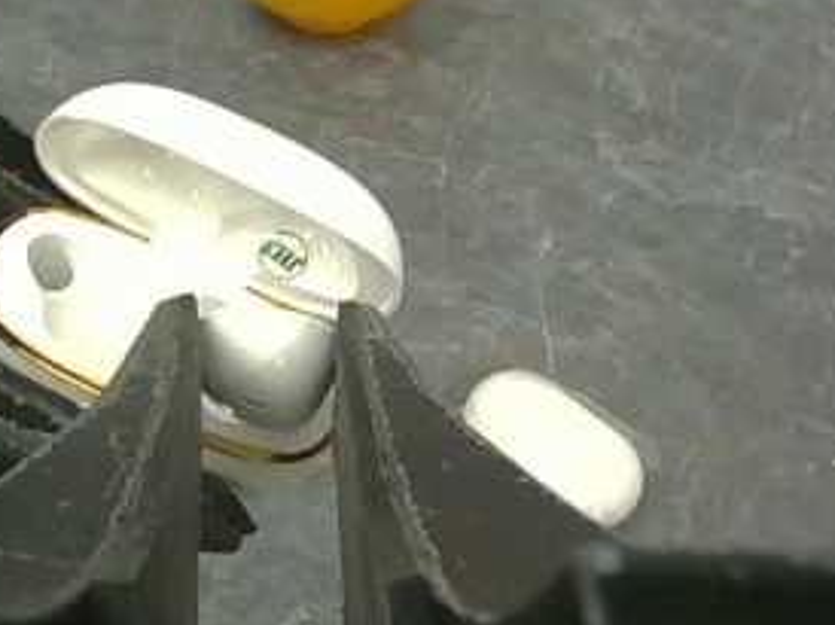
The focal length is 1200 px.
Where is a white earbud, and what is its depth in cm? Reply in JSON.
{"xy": [266, 355], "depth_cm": 15.1}
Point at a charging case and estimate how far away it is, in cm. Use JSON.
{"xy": [205, 208], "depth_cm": 16.2}
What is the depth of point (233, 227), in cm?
16.1
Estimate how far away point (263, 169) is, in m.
0.15
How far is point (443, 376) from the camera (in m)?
0.46
